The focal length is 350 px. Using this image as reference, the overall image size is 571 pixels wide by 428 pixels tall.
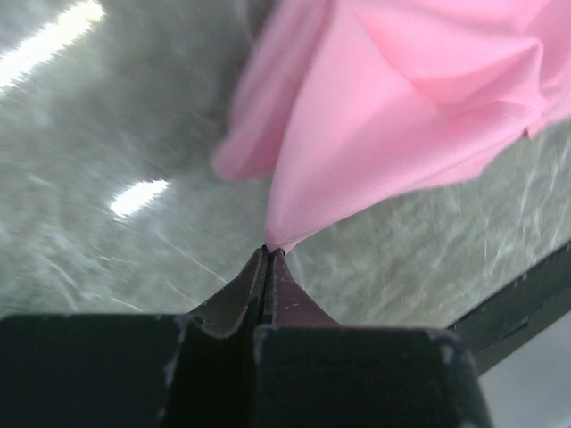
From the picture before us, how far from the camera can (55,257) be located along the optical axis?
0.179 metres

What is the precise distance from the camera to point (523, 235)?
1.015 ft

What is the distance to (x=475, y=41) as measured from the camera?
182 mm

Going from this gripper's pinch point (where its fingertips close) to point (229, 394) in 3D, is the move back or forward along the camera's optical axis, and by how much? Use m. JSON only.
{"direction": "back", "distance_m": 0.091}

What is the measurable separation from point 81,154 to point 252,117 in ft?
0.269

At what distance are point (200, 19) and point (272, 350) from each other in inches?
6.22

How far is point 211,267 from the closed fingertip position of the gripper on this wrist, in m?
0.077

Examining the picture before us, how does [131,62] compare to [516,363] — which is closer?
[131,62]

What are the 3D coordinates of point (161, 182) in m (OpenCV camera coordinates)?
(-0.063, -0.017, 0.179)

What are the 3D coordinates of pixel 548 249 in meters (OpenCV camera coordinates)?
(0.256, 0.032, 0.334)

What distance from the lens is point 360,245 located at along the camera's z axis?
0.248 m

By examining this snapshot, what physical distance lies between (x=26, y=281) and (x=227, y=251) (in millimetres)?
105

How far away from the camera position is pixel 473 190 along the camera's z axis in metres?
0.259

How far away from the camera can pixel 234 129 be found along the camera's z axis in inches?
6.95

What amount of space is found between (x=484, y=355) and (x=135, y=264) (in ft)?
1.240

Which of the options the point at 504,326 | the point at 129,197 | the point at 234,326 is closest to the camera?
the point at 234,326

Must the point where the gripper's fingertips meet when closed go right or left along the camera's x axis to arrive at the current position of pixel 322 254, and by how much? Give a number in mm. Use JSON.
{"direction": "right", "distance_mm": 32}

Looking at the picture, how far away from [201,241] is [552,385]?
1.912ft

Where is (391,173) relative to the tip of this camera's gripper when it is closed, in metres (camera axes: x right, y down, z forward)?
(0.056, -0.038, 0.013)

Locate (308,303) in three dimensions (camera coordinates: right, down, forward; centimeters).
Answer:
(0.6, 2.2, 8.9)

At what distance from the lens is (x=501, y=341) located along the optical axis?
37.7 centimetres

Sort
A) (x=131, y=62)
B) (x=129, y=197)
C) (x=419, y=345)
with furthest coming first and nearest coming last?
(x=129, y=197) > (x=131, y=62) > (x=419, y=345)

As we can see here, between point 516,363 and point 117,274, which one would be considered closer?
point 117,274

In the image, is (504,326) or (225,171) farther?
(504,326)

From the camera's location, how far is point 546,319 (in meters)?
0.391

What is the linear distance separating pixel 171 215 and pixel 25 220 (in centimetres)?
6.8

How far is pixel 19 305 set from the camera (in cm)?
18.5
